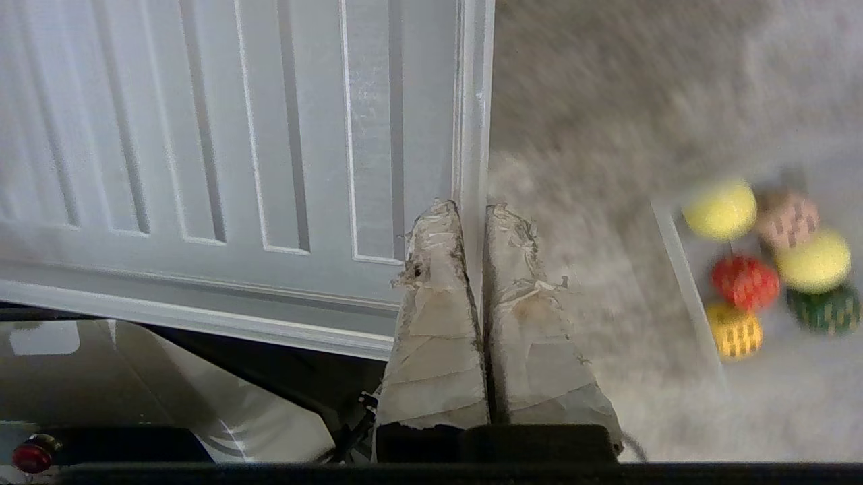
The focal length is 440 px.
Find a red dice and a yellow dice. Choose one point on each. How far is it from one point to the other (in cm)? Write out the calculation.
Red dice: at (744, 281), depth ≈ 45.6 cm
Yellow dice: at (736, 330), depth ≈ 47.5 cm
Offset in the image plane ≈ 5.6 cm
Depth offset = 47.5 − 45.6 = 1.9 cm
Distance = √(offset in the image plane² + depth offset²) = √(5.6² + 1.9²) = 5.9 cm
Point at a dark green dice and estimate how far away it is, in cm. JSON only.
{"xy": [826, 309], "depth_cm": 46.8}
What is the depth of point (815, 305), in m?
0.47
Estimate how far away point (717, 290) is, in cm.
50.6
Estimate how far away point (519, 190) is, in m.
0.48
